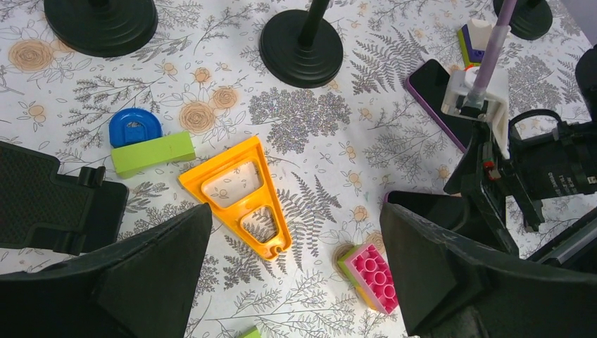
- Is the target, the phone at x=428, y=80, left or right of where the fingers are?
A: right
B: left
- A
